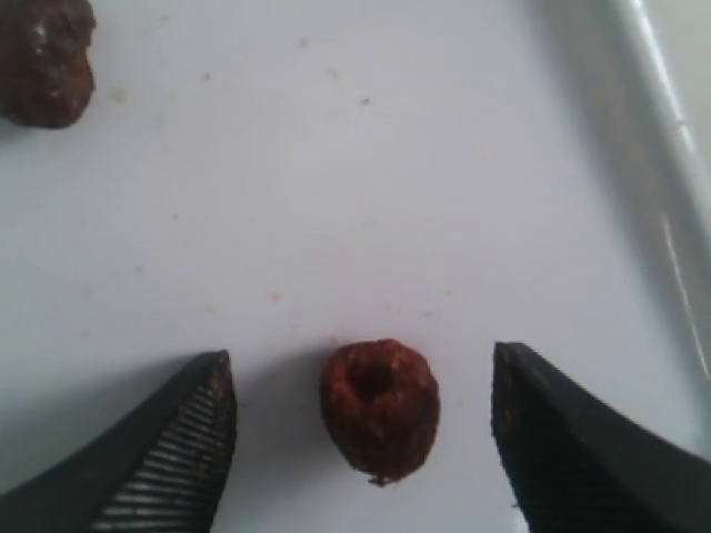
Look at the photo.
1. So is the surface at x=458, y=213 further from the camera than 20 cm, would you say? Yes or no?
no
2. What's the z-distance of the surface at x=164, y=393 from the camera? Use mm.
Around 96 mm.
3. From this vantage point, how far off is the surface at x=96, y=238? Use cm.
It's roughly 11 cm from the lens.
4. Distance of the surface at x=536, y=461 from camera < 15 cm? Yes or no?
yes
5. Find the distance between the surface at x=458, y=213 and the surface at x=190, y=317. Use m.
Straight line: 0.06 m.
